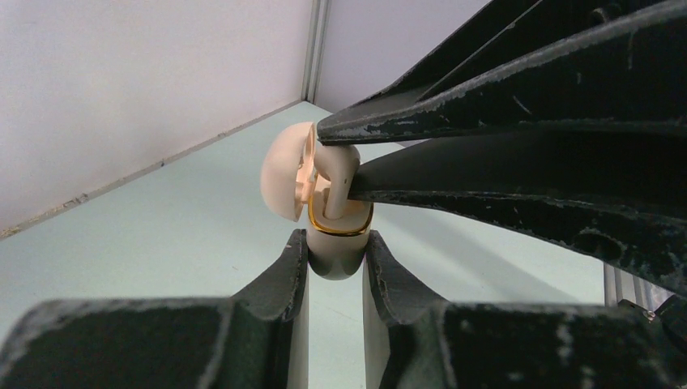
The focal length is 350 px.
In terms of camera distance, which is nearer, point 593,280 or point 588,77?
point 588,77

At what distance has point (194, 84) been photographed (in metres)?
0.592

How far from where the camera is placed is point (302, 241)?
0.426 ft

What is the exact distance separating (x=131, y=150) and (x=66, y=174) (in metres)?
0.094

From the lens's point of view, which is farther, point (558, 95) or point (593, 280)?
point (593, 280)

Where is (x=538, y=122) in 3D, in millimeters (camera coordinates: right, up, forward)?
(39, 15, 71)

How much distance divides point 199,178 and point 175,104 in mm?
131

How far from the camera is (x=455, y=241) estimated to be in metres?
0.576

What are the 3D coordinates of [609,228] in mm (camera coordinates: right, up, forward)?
(57, -7, 74)

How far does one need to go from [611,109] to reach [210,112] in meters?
0.677

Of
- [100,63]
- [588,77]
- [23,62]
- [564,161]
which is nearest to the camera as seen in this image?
[588,77]

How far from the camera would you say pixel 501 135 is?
0.099 metres

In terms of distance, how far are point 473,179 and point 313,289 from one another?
0.390 m

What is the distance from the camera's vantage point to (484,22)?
10.9 cm

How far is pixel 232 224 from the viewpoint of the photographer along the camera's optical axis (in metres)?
0.510

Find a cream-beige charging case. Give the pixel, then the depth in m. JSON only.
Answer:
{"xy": [339, 258], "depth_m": 0.120}

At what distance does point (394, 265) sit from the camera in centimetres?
10.4

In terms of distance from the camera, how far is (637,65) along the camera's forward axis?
5.5 cm
